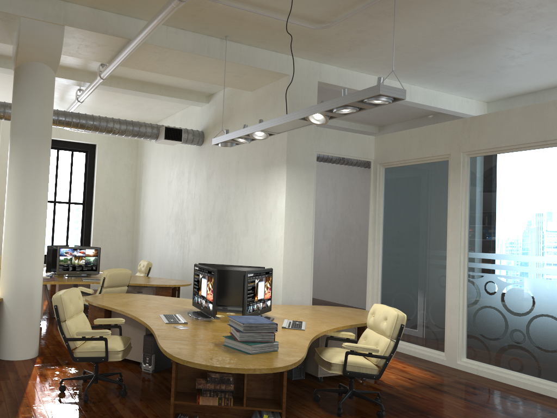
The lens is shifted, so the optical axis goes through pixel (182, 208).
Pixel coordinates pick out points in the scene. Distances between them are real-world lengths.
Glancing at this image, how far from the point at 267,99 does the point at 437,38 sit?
8.28 ft

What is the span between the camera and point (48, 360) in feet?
19.6

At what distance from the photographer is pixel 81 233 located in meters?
13.2

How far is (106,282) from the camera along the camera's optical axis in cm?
759

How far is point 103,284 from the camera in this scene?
24.9 feet

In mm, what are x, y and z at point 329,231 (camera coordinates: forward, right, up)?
(13081, 4007, -612)

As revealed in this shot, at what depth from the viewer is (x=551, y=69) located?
7437 mm

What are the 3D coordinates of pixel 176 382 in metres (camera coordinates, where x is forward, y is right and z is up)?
(3.81, -0.04, -1.37)

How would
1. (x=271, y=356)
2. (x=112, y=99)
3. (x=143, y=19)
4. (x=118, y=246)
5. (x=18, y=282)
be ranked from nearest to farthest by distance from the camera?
1. (x=271, y=356)
2. (x=18, y=282)
3. (x=143, y=19)
4. (x=112, y=99)
5. (x=118, y=246)

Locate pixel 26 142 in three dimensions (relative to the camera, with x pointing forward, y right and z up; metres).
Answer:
(6.02, -1.94, 0.82)

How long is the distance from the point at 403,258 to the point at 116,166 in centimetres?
812

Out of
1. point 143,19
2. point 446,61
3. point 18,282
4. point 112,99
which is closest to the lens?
point 18,282

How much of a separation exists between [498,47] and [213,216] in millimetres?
5186

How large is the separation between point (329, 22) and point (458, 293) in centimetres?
401

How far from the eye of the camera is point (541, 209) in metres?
5.76

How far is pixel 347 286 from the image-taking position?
1237cm

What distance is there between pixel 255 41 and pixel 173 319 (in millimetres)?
4180

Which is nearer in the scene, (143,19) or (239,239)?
(143,19)

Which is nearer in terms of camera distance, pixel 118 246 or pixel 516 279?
pixel 516 279

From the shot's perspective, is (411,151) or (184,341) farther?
(411,151)

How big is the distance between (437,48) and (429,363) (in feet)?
14.6

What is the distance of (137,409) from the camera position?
4.49m

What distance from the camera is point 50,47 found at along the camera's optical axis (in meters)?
5.99
